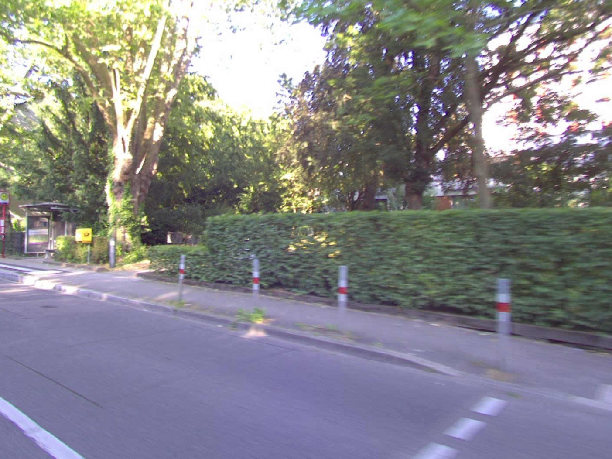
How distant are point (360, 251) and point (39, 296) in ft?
24.9

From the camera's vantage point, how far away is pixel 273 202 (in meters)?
31.5

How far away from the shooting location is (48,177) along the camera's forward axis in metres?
17.3

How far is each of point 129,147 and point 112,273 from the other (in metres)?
4.59

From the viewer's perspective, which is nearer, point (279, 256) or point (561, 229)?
point (561, 229)

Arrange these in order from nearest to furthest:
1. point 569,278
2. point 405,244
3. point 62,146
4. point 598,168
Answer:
1. point 569,278
2. point 405,244
3. point 598,168
4. point 62,146

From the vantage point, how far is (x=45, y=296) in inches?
390

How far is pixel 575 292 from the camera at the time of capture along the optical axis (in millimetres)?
6203

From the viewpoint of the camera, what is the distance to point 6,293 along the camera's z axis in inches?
396

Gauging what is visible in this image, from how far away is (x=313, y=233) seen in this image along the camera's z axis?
8.71 metres

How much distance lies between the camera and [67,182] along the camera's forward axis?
17799mm

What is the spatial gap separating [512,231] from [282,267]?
4.44 meters

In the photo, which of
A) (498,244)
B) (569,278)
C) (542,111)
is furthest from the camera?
(542,111)

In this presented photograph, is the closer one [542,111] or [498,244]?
[498,244]

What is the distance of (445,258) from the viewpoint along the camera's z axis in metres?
7.10

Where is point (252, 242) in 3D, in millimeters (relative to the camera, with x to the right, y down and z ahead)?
(-1193, 285, 9543)

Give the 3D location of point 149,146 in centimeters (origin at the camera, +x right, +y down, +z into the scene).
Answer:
(-612, -316, 1658)

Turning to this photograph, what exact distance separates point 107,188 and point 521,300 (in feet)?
50.4

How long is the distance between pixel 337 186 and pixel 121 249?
36.5 ft

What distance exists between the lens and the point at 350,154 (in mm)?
18288

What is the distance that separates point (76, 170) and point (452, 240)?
53.2 feet

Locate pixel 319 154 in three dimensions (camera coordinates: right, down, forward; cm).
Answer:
(49, -285, 1712)

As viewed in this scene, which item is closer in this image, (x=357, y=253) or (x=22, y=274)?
(x=357, y=253)
